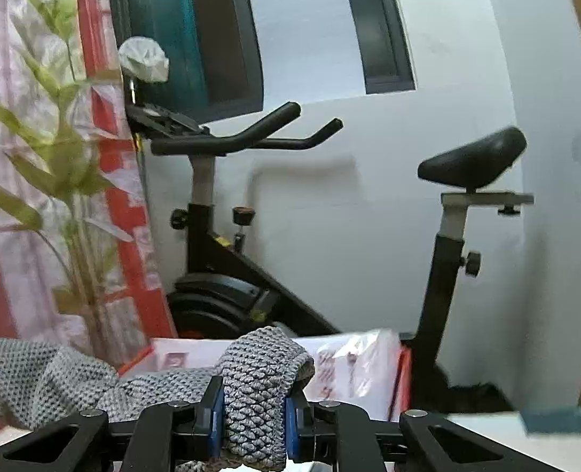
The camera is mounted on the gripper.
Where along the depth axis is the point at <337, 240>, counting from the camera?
1.2 m
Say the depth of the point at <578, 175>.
0.6 m
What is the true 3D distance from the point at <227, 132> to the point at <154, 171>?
0.3 m
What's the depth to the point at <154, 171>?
1.3 m
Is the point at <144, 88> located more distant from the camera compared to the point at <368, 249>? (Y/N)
Y
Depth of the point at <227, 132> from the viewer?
1.2 m
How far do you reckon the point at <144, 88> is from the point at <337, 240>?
0.9 m
